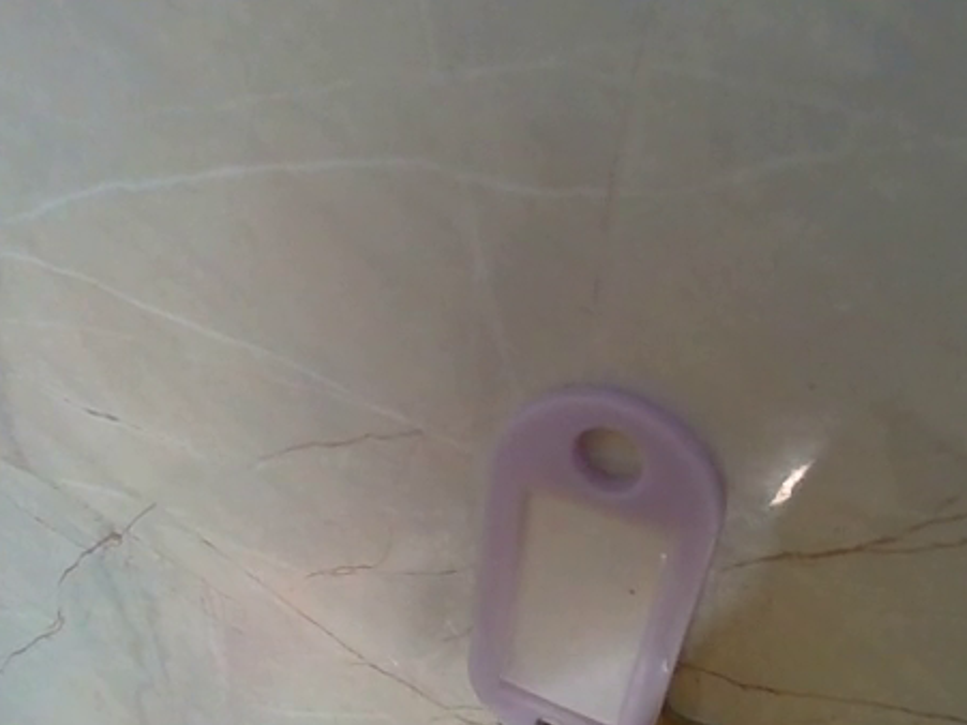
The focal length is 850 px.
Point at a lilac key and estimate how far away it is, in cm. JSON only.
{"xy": [607, 492], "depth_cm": 7.8}
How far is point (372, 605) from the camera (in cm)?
10.4
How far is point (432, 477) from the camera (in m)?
0.086
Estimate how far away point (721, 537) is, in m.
0.076
